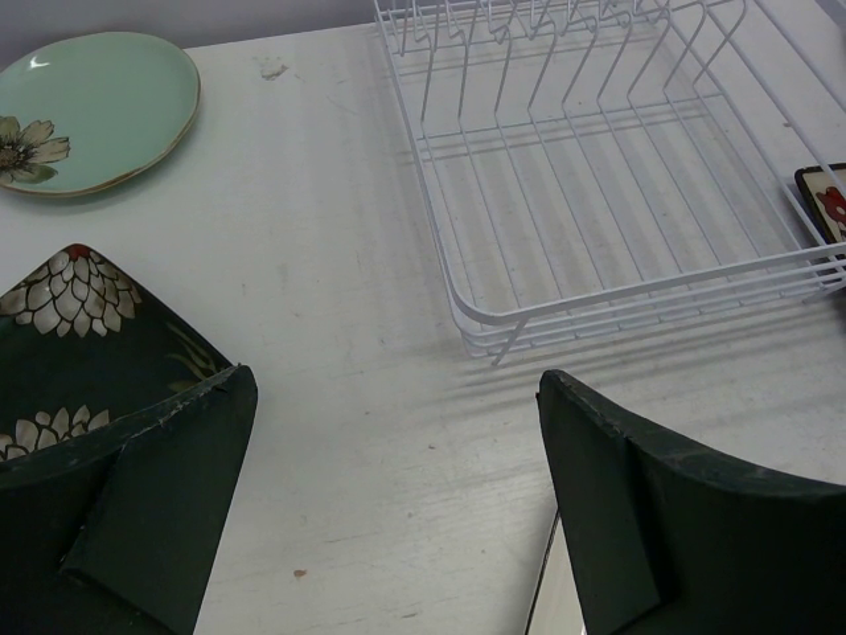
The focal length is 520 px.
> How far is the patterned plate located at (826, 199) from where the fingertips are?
42.2 cm
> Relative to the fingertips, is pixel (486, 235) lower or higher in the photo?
higher
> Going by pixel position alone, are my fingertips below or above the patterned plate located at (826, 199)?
below
